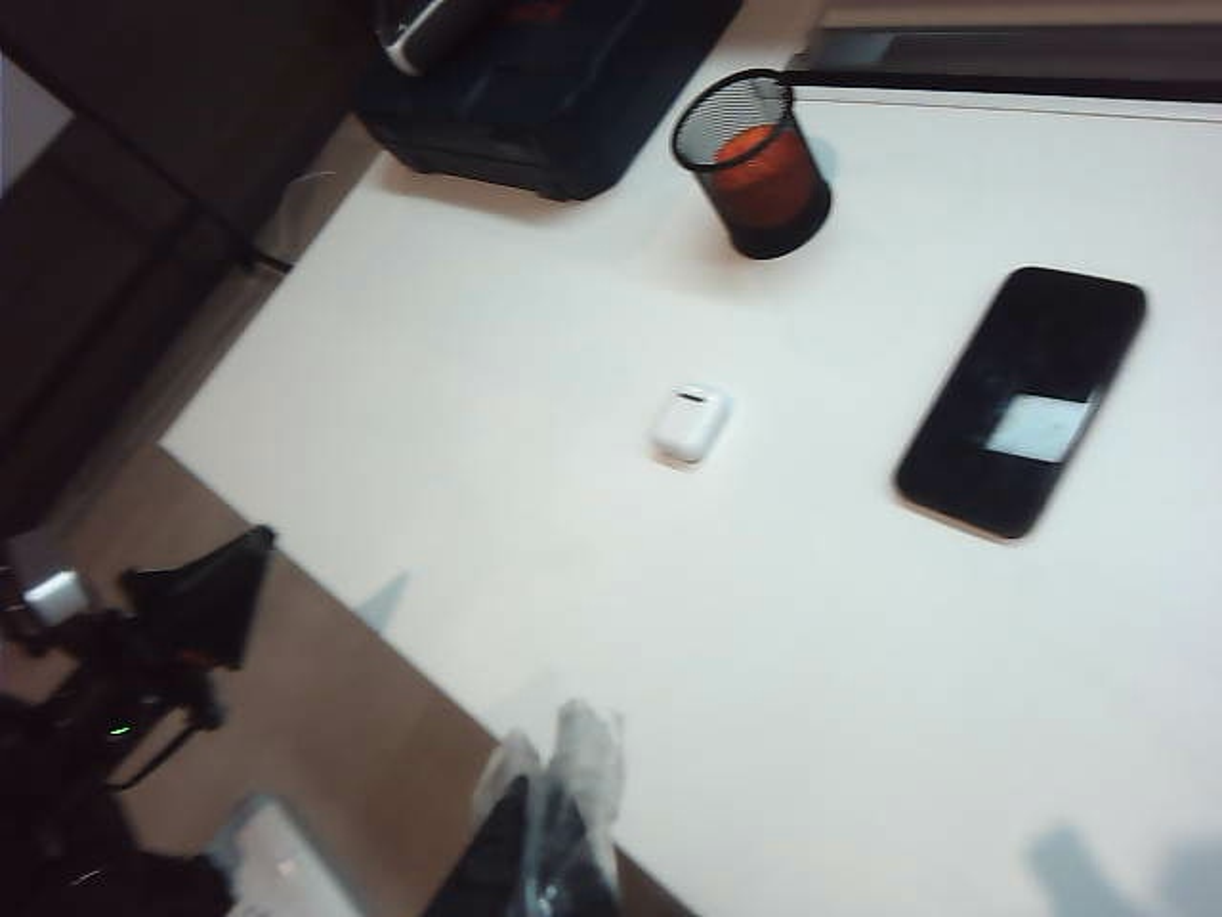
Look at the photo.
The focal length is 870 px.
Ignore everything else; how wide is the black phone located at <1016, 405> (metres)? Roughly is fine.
about 0.08 metres
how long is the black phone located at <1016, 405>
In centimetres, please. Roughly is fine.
about 16 centimetres
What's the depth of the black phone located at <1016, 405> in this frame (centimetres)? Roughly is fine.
about 48 centimetres
